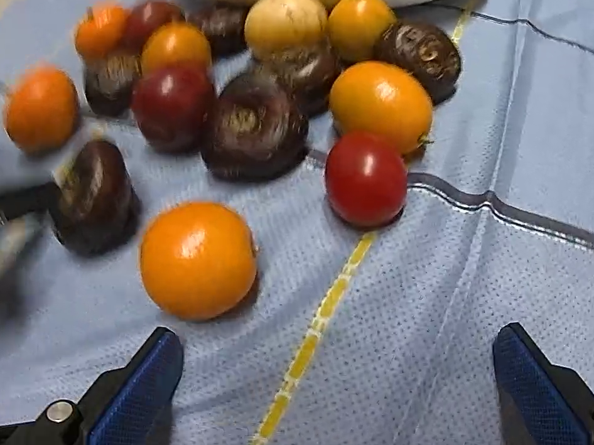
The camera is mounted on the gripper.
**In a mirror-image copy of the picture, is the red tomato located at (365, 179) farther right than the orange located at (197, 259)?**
No

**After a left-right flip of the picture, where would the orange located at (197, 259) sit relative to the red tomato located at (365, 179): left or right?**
Right

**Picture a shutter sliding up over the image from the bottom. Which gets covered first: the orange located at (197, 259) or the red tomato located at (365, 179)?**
The orange

